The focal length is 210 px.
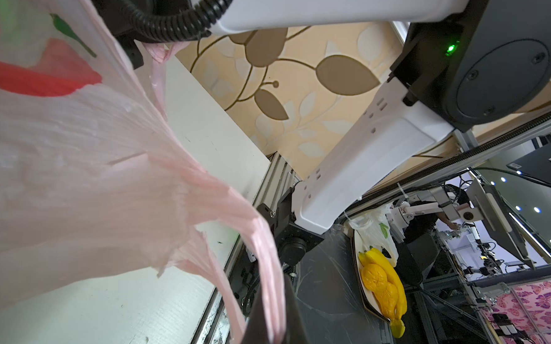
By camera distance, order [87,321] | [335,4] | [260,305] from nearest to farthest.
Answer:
[260,305] < [335,4] < [87,321]

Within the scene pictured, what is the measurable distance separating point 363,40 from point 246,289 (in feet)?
1.685

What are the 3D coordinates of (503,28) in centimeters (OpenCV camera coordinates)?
(13.5, -7.9, 12.1)

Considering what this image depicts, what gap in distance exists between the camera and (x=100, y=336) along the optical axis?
0.209 metres

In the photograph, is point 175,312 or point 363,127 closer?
point 363,127

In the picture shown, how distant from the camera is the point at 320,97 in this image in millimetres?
530

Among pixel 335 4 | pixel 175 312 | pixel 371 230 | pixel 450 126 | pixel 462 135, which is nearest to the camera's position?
pixel 335 4

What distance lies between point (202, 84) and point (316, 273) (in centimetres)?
55.4

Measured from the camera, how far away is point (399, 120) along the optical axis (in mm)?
178

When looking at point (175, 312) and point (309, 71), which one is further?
point (309, 71)

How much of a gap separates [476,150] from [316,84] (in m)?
0.404

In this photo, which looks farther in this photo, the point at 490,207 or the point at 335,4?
the point at 490,207

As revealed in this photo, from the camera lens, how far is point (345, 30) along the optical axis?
44.5 centimetres

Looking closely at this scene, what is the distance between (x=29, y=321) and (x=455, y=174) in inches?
30.20

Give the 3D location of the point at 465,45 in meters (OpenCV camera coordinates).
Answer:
(0.121, -0.075, 0.130)

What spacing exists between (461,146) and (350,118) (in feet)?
0.877

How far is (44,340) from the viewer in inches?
7.27

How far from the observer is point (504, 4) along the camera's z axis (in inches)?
4.51

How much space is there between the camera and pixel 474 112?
0.502ft

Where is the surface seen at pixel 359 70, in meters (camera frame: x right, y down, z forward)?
(0.195, -0.220, 0.478)

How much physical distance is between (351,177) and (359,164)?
0.018m

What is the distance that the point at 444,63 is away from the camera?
0.478 ft

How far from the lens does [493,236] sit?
548 millimetres
